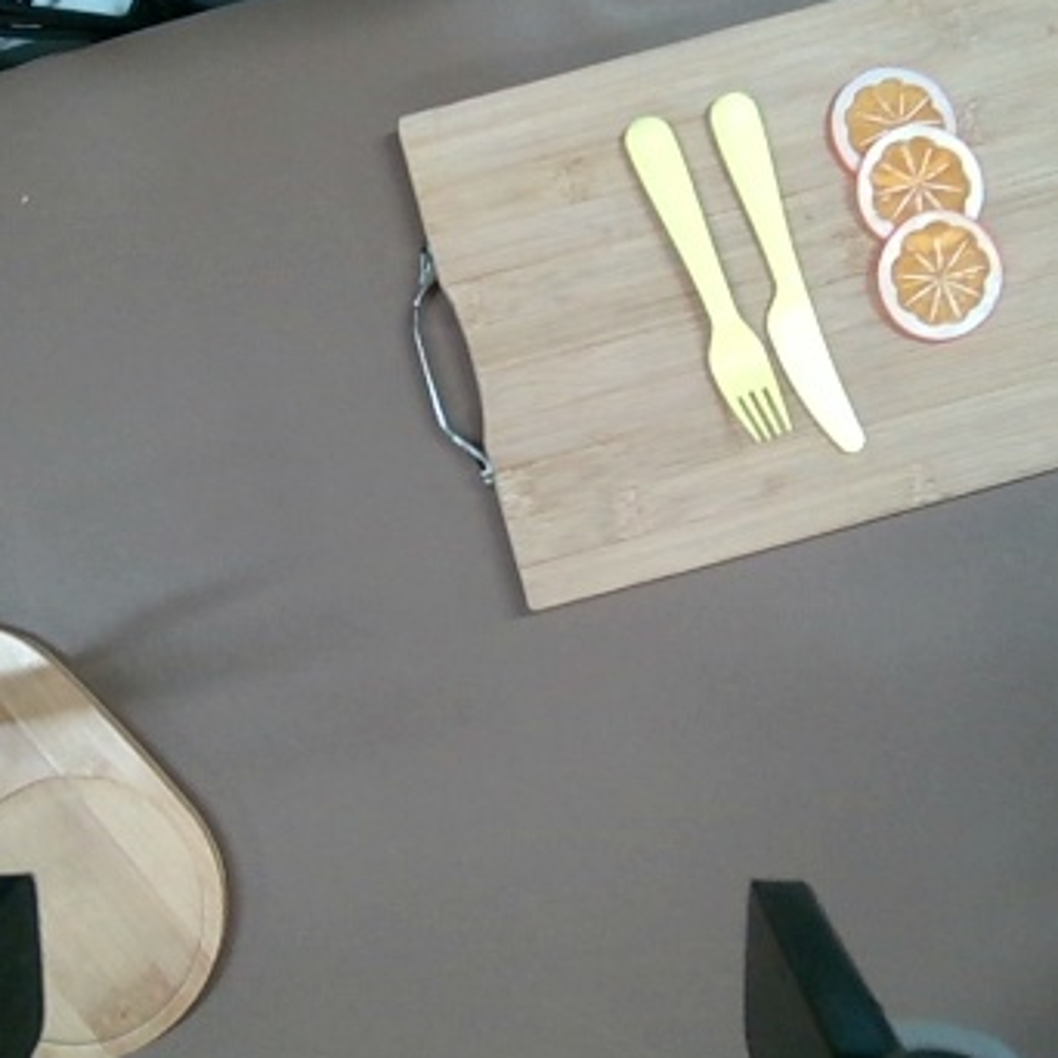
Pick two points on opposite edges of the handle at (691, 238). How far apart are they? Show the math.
True size ~ 10.2 cm
Endpoints: (639, 118), (726, 320)
Apparent size = sqrt((726 - 639)**2 + (320 - 118)**2) = 220 px
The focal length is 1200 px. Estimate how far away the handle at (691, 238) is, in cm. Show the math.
Depth = focal length * true size / apparent size = 1200 * 10.2 / 220 = 55.6 cm
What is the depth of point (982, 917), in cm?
53.7
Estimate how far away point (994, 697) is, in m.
0.546
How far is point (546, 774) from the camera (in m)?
0.550
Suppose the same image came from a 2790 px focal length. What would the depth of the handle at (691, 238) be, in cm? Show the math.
Depth = focal length * true size / apparent size = 2790 * 10.2 / 220 = 129.4 cm
